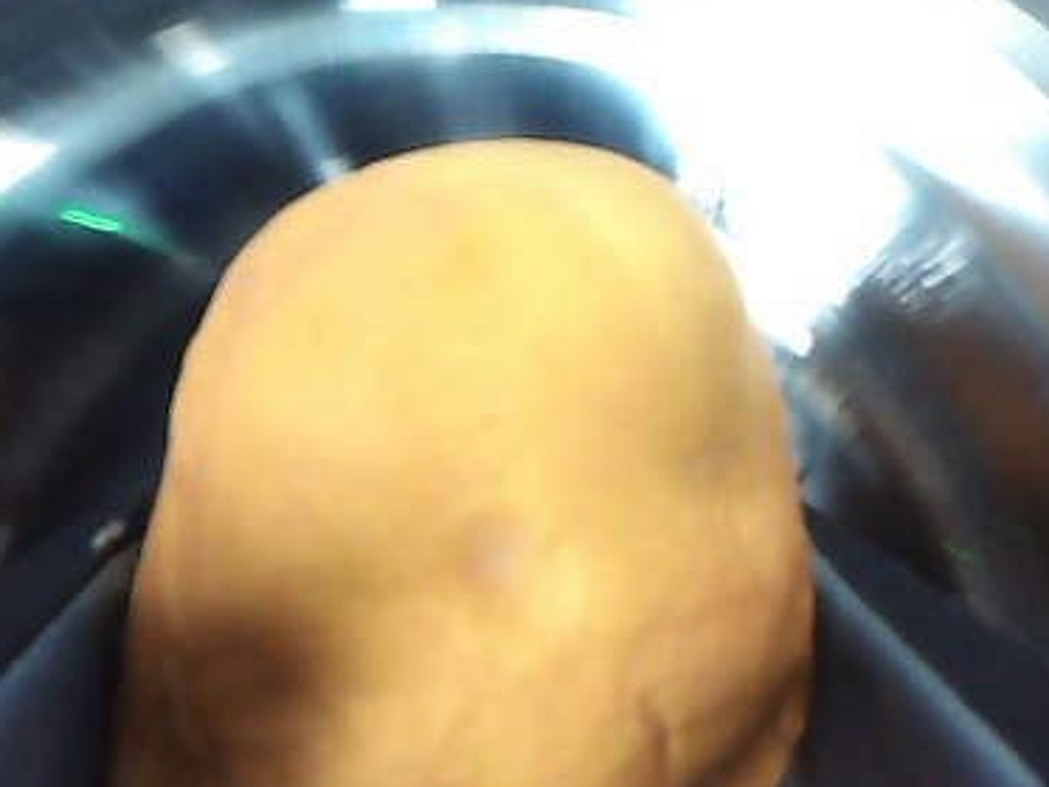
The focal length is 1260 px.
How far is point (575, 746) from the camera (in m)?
0.08
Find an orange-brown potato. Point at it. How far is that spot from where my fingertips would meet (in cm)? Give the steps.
Where the fingertips would meet: at (454, 519), depth: about 13.4 cm
Orange-brown potato: at (473, 586), depth: about 8.5 cm
Ahead = object depth - fingertip depth = 8.5 - 13.4 = -4.9 cm
Right of the fingertips: about 0.1 cm
Down from the fingertips: about -0.5 cm
Distance = sqrt(ahead^2 + right^2 + down^2) = sqrt((-4.9)^2 + 0.1^2 + (-0.5)^2) = 4.9 cm
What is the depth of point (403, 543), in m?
0.09
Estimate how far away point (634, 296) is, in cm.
9.5
